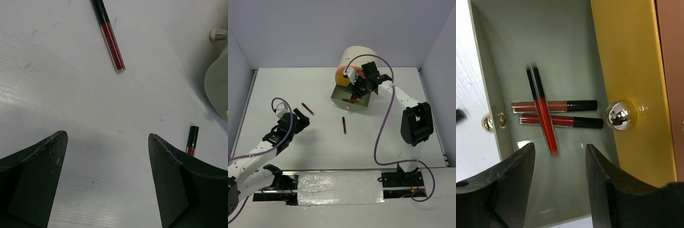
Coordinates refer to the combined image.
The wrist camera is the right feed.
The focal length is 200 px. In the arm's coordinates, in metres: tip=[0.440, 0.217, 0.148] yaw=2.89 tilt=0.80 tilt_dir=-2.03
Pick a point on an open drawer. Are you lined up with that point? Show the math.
Open drawer: pixel (568, 47)
Spot straight below the gripper: (547, 131)
Gap right in the image ≈ 0.024 m
Gap up in the image ≈ 0.096 m
Image right, in the arm's axes = (cos(yaw), sin(yaw)) = (cos(2.89), sin(2.89)) = (-0.969, 0.249)
Image up, in the arm's axes = (-sin(yaw), cos(yaw)) = (-0.249, -0.969)
Move = gap right × image right + gap up × image up = 0.024 × (-0.969, 0.249) + 0.096 × (-0.249, -0.969) = (-0.047, -0.087) m
Target = tip + move = (0.440, 0.217) + (-0.047, -0.087) = (0.393, 0.130) m
Distance to move = √((-0.047)² + (-0.087)²) = 0.099 m
Lined up (within 0.02 m)? 0.099 ≥ 0.02, so no
